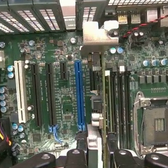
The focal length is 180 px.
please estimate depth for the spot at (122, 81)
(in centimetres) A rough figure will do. Approximately 26 centimetres.
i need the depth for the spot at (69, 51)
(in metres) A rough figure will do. The camera is 0.26 metres from the spot at (69, 51).
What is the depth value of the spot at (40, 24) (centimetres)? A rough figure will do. Approximately 21 centimetres.
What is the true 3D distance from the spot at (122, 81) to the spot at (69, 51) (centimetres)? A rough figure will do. I get 9 centimetres.
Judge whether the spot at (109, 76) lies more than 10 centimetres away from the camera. Yep.
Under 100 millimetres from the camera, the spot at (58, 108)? Nope.
